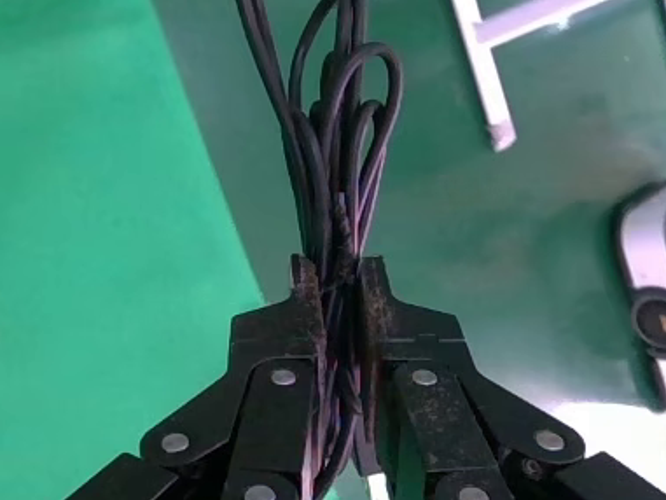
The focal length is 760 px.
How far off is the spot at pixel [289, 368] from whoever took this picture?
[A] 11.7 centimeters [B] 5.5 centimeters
A
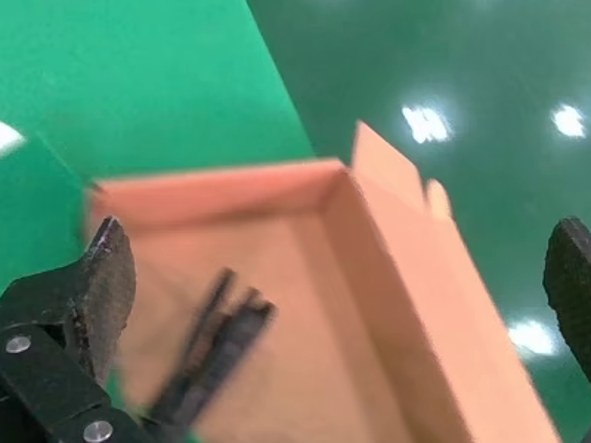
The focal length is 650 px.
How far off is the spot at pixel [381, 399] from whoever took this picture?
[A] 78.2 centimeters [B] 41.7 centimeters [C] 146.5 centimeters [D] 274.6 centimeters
B
